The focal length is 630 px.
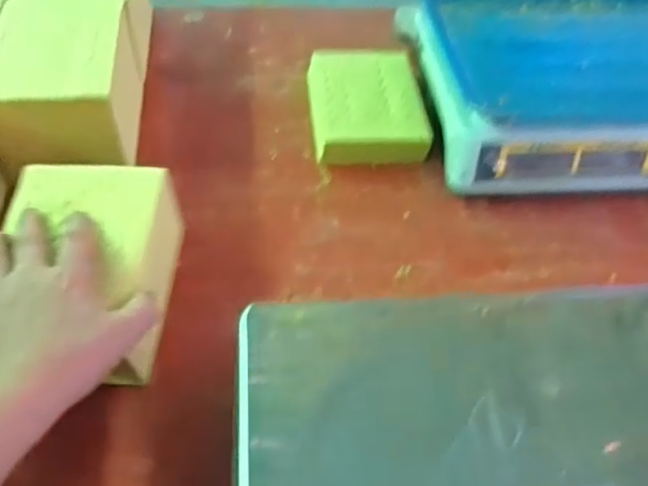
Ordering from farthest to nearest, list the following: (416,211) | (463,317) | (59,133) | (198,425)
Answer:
(416,211) → (59,133) → (198,425) → (463,317)

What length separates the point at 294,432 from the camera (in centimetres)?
36.1

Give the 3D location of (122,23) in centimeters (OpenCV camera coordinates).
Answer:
(-20.4, -22.2, 63.8)

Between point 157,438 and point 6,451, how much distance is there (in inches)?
5.38

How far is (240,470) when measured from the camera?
0.349 m

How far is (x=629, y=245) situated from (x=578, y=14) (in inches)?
10.26

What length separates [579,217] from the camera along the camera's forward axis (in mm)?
623

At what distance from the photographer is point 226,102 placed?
2.303 ft

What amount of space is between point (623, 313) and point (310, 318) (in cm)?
20.7

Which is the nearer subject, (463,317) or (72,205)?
(463,317)

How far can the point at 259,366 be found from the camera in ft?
1.262

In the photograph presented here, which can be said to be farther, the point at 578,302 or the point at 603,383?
the point at 578,302

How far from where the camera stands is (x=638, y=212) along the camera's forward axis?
2.032 ft

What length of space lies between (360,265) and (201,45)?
38.0 cm

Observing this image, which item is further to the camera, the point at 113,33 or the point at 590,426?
the point at 113,33

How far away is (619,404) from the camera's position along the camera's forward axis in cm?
37.4

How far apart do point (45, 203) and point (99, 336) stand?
0.480ft

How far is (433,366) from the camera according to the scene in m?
0.383

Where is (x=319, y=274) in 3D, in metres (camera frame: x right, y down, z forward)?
(-0.004, 0.028, 0.561)

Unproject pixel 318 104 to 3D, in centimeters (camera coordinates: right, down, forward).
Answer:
(-0.6, -15.1, 69.0)

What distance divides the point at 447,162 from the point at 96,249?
330 mm

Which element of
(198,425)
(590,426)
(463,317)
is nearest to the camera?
(590,426)

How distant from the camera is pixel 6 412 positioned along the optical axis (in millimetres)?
337
